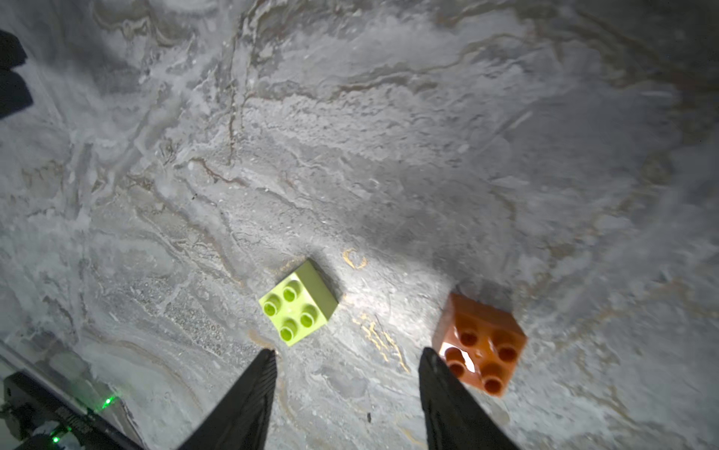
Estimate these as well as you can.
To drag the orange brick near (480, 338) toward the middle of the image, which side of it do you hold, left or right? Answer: left
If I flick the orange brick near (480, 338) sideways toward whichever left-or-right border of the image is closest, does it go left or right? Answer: right
